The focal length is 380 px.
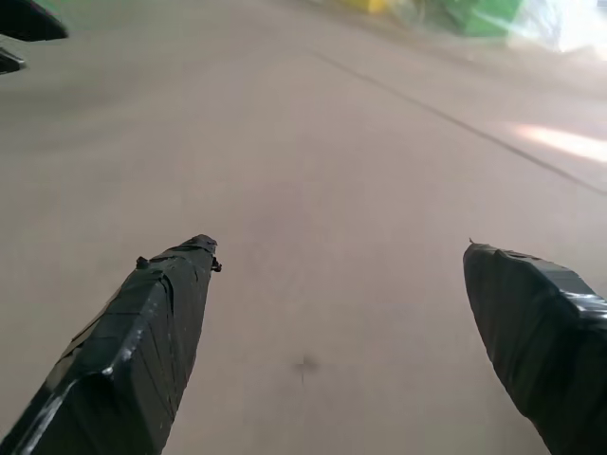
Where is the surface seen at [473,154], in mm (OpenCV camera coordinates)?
(118, -50, 249)

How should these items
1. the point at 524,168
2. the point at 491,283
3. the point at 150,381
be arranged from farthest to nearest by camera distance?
the point at 524,168 → the point at 491,283 → the point at 150,381

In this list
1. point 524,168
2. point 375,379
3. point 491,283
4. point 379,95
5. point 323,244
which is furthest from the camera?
point 379,95

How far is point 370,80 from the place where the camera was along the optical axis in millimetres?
326

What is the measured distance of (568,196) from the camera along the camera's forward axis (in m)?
0.220

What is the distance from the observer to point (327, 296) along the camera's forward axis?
16.6 cm

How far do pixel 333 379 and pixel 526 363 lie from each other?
77 millimetres

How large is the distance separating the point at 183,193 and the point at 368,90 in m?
0.188

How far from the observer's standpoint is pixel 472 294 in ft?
0.321

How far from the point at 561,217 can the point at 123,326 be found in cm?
23.0

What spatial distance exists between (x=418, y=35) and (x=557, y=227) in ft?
0.980

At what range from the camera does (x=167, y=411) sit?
0.070m

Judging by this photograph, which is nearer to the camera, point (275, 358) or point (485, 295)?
point (485, 295)

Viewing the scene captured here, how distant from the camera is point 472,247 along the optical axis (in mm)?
98

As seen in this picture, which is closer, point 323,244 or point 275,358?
point 275,358

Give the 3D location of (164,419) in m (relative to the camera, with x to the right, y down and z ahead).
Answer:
(-0.025, 0.035, 0.068)

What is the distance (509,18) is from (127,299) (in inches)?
19.06

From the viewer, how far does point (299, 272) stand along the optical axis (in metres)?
0.176

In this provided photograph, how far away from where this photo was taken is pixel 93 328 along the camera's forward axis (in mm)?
60

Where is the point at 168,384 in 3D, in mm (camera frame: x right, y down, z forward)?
(-25, 30, 71)

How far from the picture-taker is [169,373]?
72 millimetres

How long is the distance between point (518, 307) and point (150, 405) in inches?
2.89

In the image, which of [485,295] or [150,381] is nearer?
[150,381]
